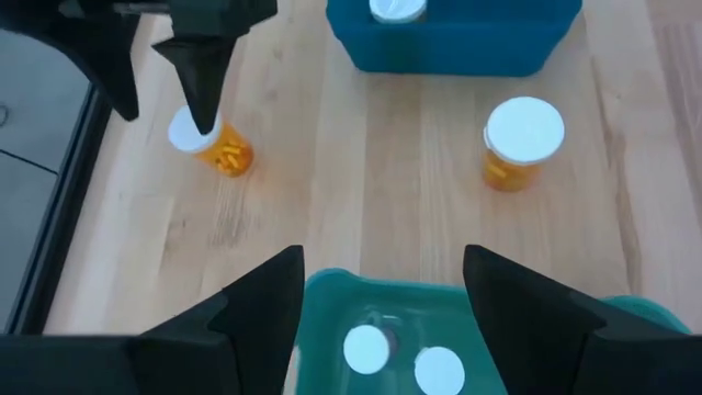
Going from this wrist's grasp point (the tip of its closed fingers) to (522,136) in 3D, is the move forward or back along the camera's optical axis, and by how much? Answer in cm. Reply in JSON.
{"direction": "forward", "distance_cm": 10.7}

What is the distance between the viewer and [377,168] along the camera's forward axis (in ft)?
1.00

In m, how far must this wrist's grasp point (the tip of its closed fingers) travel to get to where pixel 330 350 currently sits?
0.17

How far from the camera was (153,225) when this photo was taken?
1.109 feet

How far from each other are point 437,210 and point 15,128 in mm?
2280

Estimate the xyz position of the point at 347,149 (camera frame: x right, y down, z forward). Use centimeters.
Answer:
(-0.6, -4.5, 31.6)

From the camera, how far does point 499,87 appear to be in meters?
0.30

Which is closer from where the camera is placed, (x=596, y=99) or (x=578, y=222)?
(x=578, y=222)

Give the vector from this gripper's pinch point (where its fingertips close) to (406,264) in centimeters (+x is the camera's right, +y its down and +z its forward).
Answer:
(3.0, 3.0, 16.4)

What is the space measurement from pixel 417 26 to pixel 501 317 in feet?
0.78

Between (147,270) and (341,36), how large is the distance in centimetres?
27.0

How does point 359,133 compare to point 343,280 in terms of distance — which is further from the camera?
point 359,133

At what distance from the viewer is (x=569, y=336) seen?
6.2 cm

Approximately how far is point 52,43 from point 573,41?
15.05 inches

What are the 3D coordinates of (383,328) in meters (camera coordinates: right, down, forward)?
(0.021, 0.092, 0.256)

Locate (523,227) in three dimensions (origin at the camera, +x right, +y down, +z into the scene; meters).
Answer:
(0.126, 0.020, 0.262)

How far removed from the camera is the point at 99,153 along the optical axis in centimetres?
38.3

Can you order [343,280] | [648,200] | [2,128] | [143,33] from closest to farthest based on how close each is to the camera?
1. [343,280]
2. [648,200]
3. [143,33]
4. [2,128]

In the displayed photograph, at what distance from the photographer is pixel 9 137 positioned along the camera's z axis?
1.72 meters

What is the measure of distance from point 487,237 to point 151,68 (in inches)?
15.89

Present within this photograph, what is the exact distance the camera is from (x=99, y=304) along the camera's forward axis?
1.064ft

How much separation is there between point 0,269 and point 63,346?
6.790 feet

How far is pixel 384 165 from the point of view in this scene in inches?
11.94

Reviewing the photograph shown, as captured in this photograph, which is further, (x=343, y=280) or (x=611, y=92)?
(x=611, y=92)

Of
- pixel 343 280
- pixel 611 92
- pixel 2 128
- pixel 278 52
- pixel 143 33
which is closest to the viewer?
pixel 343 280

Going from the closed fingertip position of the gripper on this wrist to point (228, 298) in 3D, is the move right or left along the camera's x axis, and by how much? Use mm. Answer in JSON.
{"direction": "left", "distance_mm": 35}

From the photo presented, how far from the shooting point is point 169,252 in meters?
0.32
